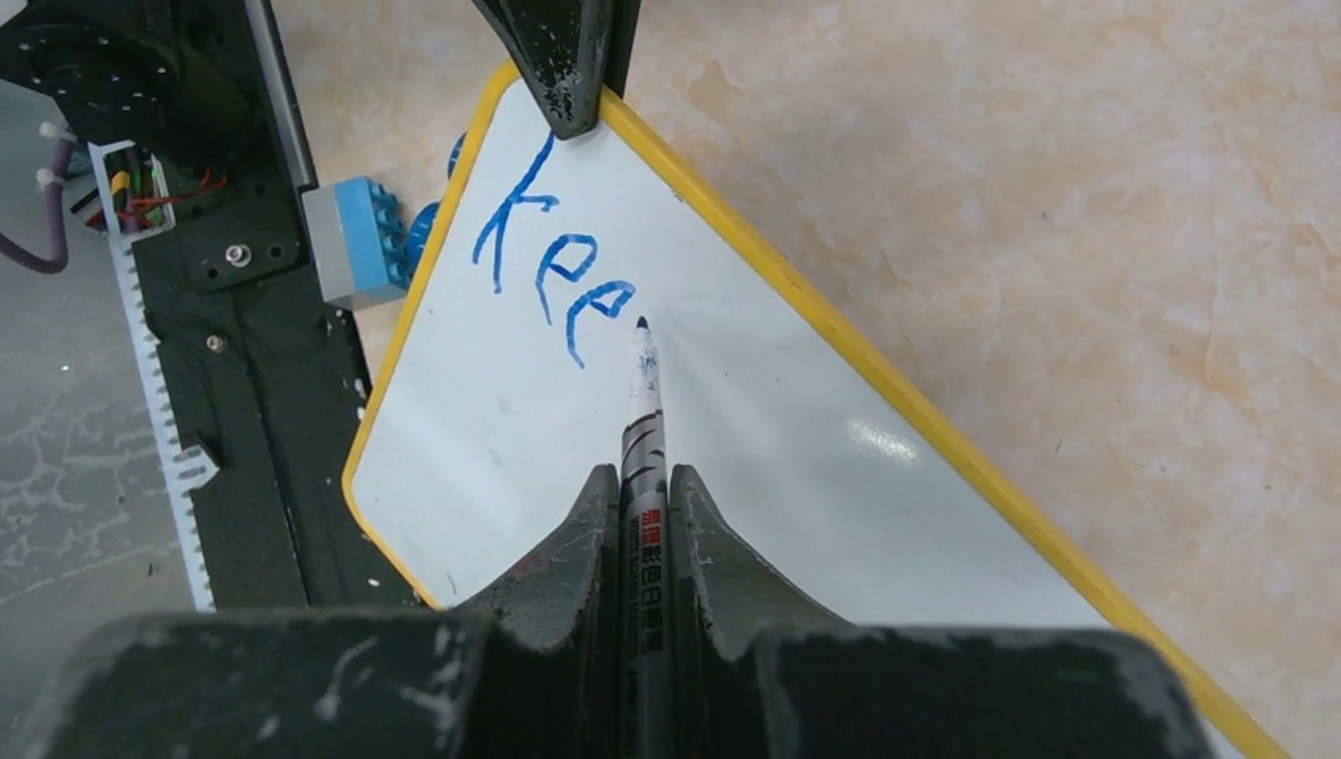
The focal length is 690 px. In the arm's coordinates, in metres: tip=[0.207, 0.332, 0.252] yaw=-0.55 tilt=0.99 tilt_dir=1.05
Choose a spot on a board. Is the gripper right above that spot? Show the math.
Board: pixel (584, 241)
Going straight down, the gripper lands at: (676, 470)
Gap right in the picture ≈ -0.024 m
Gap up in the picture ≈ 0.068 m
Picture right, in the arm's axes = (cos(yaw), sin(yaw)) = (cos(-0.55), sin(-0.55)) = (0.853, -0.523)
Picture up, in the arm's axes = (-sin(yaw), cos(yaw)) = (0.523, 0.853)
Move = gap right × picture right + gap up × picture up = -0.024 × (0.853, -0.523) + 0.068 × (0.523, 0.853) = (0.015, 0.071) m
New position = tip + move = (0.207, 0.332) + (0.015, 0.071) = (0.222, 0.403) m
Length of the move = √(0.015² + 0.071²) = 0.073 m
Lined up (within 0.02 m)? 0.073 ≥ 0.02, so no
